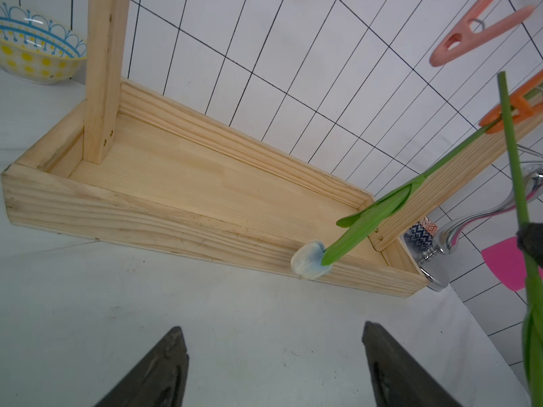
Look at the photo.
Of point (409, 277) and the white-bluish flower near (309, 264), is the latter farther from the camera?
No
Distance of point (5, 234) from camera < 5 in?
No
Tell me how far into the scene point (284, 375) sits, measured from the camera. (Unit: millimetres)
227
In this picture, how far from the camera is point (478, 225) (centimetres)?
61.7
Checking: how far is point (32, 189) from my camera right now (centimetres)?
17.6
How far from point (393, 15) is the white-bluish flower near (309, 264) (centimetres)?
43.0
